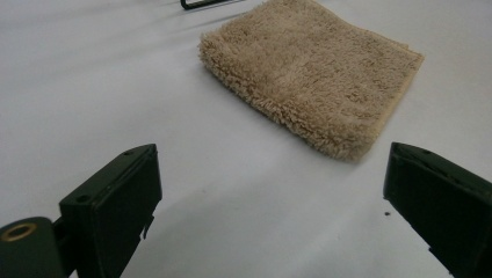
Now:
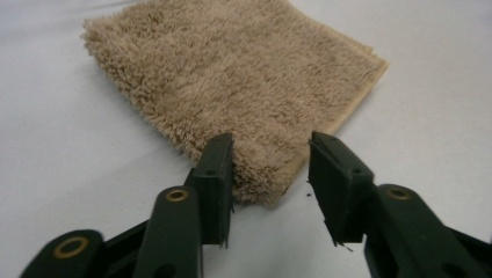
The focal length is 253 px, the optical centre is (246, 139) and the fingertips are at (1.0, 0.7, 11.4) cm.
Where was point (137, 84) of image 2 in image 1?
[246, 77]
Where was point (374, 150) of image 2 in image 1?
[423, 122]
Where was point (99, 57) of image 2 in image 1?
[214, 59]
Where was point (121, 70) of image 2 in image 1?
[233, 67]
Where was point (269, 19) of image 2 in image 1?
[325, 27]
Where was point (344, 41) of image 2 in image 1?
[385, 41]
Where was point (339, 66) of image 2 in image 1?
[387, 59]
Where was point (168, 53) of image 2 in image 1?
[262, 55]
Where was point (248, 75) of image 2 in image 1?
[323, 68]
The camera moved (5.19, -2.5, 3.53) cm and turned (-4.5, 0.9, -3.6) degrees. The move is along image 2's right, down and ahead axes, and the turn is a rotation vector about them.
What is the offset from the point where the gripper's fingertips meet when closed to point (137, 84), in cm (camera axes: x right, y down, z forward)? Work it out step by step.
Same point in image 1: (246, 77)
Lens distortion: small
Without the rotation = (246, 77) rotated by (4.5, -0.9, 3.6) degrees = (247, 55)
Parallax in x = 247 - 137 = 110 px
Pixels from centre = 247 - 246 = 1 px
Depth = (focal length · move right - pixels from centre · move ahead) / parallax = (253 · 5.19 - 1 · 3.53) / 110 = (1313.07 - 3.53) / 110 = 1309.54 / 110 = 11.9 cm
Right of the camera = (x - centre x) · depth / focal length = (137 - 246) · 11.9 / 253 = -5.1 cm
Down from the camera = (y - centre y) · depth / focal length = (84 - 139) · 11.9 / 253 = -2.6 cm
Offset = (right, down, depth) - fingertips = (-5.1, -2.6, 11.9) - (1.0, 0.7, 11.4) = (-6.1, -3.3, 0.5) cm
Between the fingers? no
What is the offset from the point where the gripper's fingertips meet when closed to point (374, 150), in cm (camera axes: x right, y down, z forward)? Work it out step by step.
Same point in image 1: (423, 122)
Lens distortion: small
Without the rotation = (423, 122) rotated by (4.5, -0.9, 3.6) degrees = (420, 113)
Parallax in x = 420 - 374 = 46 px
Pixels from centre = 420 - 246 = 174 px
Depth = (focal length · move right - pixels from centre · move ahead) / parallax = (253 · 5.19 - 174 · 3.53) / 46 = (1313.07 - 614.22) / 46 = 698.85 / 46 = 15.2 cm
Right of the camera = (x - centre x) · depth / focal length = (374 - 246) · 15.2 / 253 = 7.7 cm
Down from the camera = (y - centre y) · depth / focal length = (150 - 139) · 15.2 / 253 = 0.7 cm
Offset = (right, down, depth) - fingertips = (7.7, 0.7, 15.2) - (1.0, 0.7, 11.4) = (6.7, 0.0, 3.8) cm
Between the fingers? no
